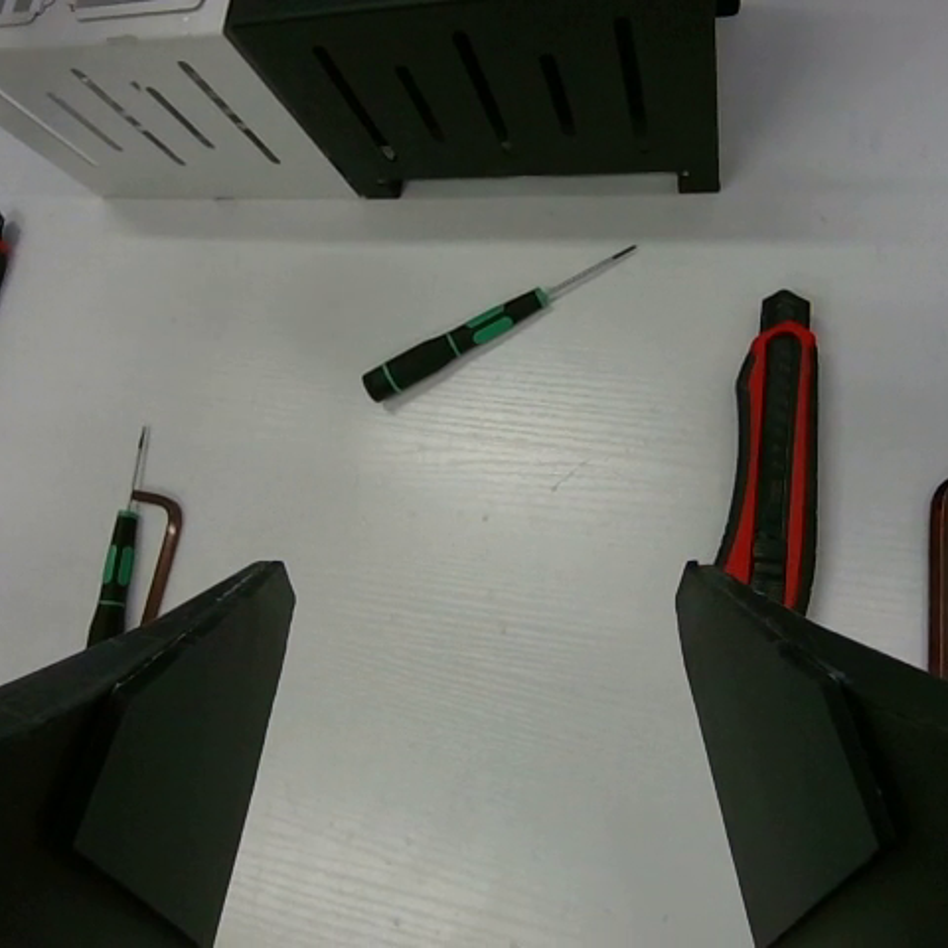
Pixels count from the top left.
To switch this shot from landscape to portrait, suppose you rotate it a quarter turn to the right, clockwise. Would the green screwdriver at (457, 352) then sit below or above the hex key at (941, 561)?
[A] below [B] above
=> B
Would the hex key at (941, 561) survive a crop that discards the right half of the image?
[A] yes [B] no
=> B
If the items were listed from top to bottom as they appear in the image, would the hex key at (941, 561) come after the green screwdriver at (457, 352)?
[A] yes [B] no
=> A
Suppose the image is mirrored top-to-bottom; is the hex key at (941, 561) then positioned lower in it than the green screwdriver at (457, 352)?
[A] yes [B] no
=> B
